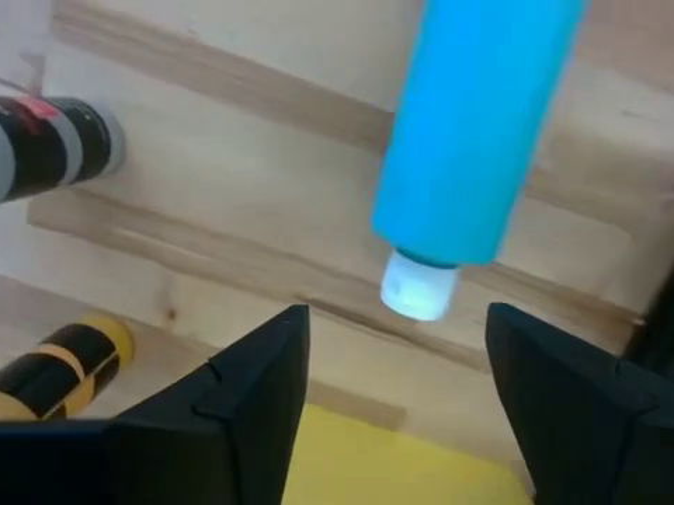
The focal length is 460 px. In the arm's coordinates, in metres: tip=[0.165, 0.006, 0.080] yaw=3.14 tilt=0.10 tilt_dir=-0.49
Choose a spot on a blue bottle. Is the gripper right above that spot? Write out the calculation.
Blue bottle: pixel (482, 126)
Going straight down, the gripper lands at: (409, 255)
Offset right in the image ≈ 0.022 m
Offset up in the image ≈ 0.044 m
Image right, in the arm's axes = (cos(yaw), sin(yaw)) = (cos(3.14), sin(3.14)) = (-1.000, 0.002)
Image up, in the arm's axes = (-sin(yaw), cos(yaw)) = (-0.002, -1.000)
Move = offset right × image right + offset up × image up = 0.022 × (-1.000, 0.002) + 0.044 × (-0.002, -1.000) = (-0.022, -0.044) m
Target = tip + move = (0.165, 0.006) + (-0.022, -0.044) = (0.143, -0.038) m
Distance to move = √((-0.022)² + (-0.044)²) = 0.049 m
Lined up (within 0.02 m)? 0.049 ≥ 0.02, so no
